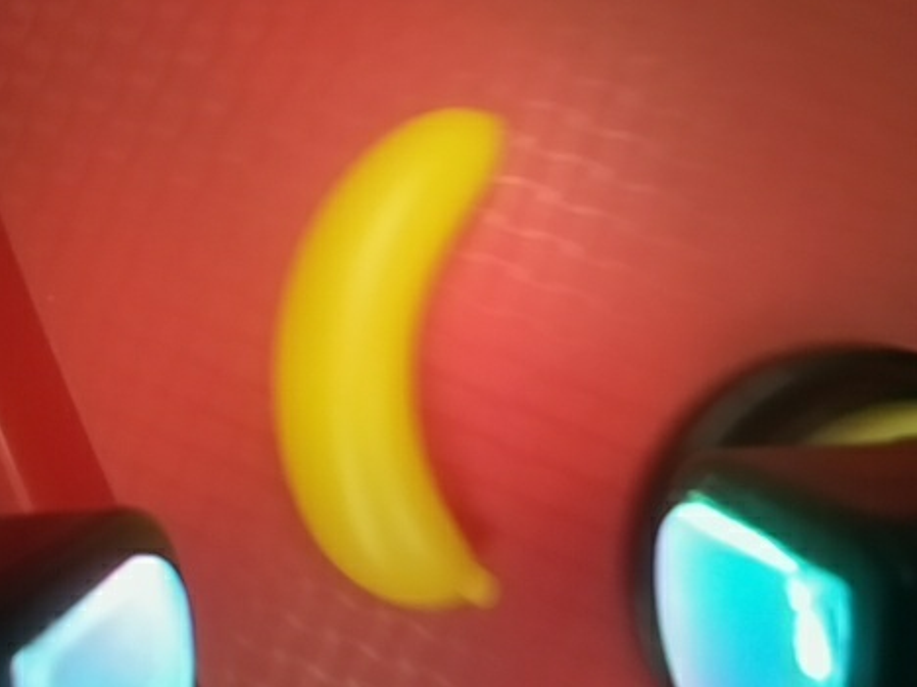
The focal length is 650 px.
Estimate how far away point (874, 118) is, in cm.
12.6
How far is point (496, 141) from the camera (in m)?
0.12
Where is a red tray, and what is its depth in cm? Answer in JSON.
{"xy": [782, 73], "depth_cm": 12.6}
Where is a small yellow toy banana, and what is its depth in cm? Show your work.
Position in the image: (377, 243)
Endpoints: (384, 597), (390, 133)
Size in the image = sqrt((390 - 384)^2 + (597 - 133)^2) = 464 px
Physical size: about 8.1 cm
Distance = focal length * physical size / size in the image = 650 * 8.1 / 464 = 11.3 cm
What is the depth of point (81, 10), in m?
0.13
